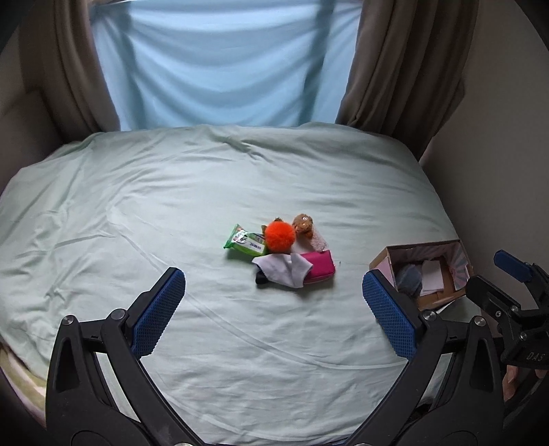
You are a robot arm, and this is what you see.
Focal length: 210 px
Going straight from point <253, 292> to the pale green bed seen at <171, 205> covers 0.341 m.
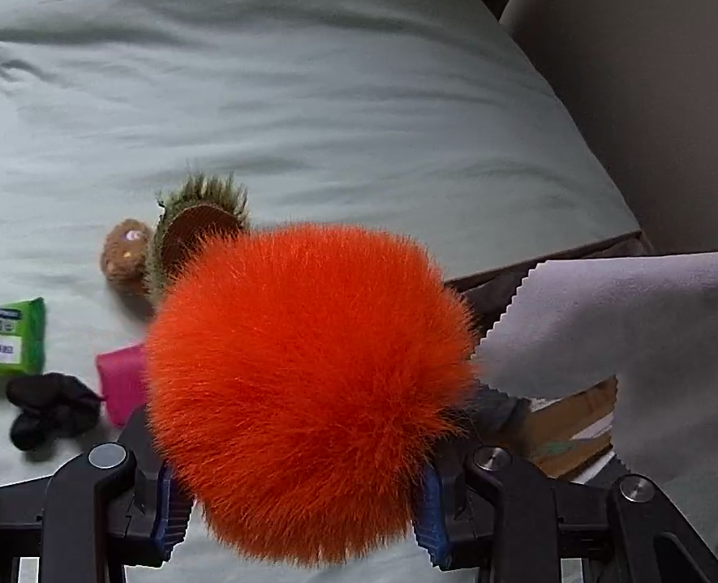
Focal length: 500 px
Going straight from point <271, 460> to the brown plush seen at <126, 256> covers 0.353 m.
